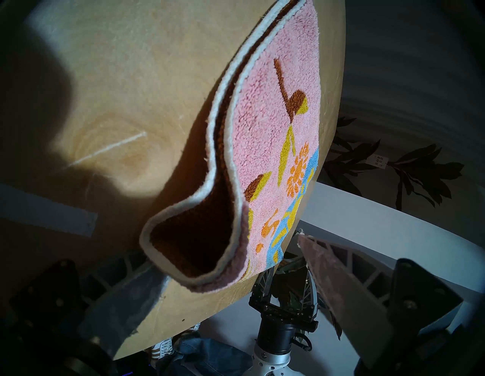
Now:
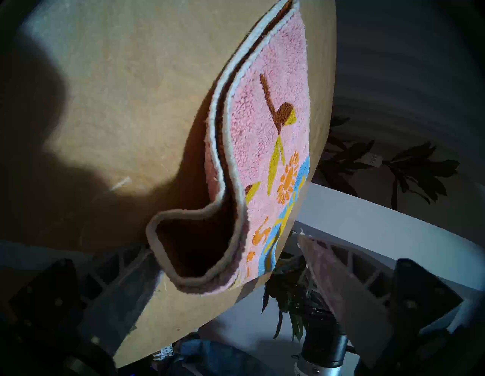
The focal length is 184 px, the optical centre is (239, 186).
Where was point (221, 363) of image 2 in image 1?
[221, 362]
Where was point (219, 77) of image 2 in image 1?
[236, 55]
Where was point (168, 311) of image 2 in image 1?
[174, 300]
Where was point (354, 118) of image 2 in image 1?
[359, 119]
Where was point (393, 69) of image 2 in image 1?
[399, 69]
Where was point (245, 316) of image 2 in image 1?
[246, 315]
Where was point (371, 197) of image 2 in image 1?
[376, 199]
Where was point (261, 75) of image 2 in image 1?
[276, 60]
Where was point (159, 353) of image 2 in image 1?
[158, 351]
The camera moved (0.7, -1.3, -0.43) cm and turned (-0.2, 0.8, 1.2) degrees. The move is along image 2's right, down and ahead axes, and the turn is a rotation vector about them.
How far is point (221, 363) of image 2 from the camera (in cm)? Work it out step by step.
Match in image 1: (221, 362)
Lens distortion: too large to triangulate
Estimated depth ≈ 74.1 cm
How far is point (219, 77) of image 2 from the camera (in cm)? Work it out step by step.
Match in image 1: (236, 55)
Lens distortion: too large to triangulate
Estimated depth ≈ 10.8 cm
